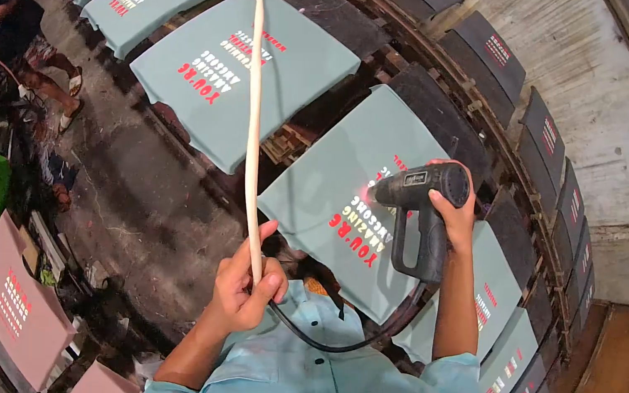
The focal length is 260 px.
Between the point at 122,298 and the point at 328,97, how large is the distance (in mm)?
1545

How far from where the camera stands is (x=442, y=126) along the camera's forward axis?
0.640m

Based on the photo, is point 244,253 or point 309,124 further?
point 309,124

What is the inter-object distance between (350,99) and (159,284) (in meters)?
1.359

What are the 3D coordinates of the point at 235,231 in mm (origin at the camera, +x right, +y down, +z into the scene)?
(-435, 193, 1360)

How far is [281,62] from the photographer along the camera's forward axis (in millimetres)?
543

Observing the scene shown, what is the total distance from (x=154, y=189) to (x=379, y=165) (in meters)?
1.305

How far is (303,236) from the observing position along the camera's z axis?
510 millimetres

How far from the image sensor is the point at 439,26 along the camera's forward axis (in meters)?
1.506

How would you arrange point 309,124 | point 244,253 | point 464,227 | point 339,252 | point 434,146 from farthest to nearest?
point 309,124
point 434,146
point 339,252
point 464,227
point 244,253

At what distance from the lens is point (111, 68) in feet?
4.132

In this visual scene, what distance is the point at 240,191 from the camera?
136.6 cm

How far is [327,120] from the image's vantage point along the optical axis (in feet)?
2.659

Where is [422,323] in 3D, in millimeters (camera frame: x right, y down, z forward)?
(279, 316, 549)

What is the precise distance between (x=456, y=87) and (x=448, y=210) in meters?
0.606

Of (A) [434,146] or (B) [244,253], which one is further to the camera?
(A) [434,146]

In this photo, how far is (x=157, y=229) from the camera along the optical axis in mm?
1250

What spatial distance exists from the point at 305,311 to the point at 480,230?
588 millimetres

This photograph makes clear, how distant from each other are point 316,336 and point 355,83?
813 mm

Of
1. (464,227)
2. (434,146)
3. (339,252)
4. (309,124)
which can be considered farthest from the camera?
(309,124)

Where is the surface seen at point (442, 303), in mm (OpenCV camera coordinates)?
(218, 177, 366)

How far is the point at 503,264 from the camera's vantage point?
25.14 inches
